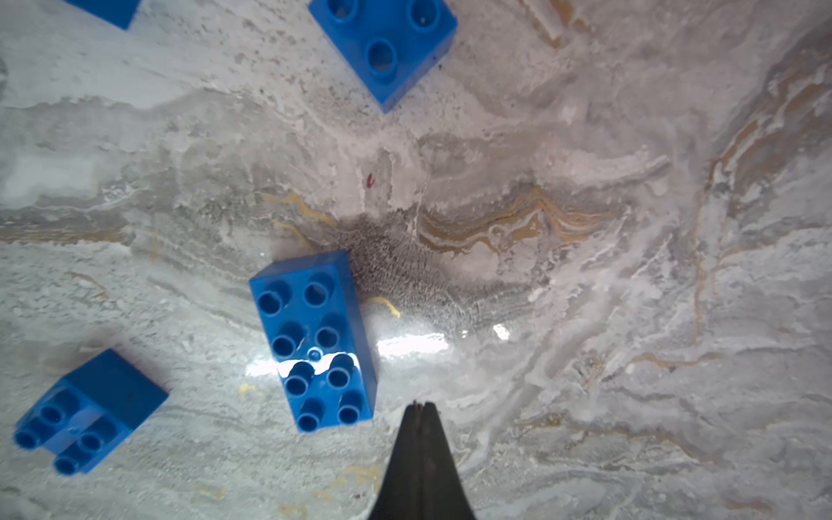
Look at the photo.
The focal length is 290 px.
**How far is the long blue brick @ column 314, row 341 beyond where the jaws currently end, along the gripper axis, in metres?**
0.020 m

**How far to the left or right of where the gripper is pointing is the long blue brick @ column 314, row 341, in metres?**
left by 0.038 m

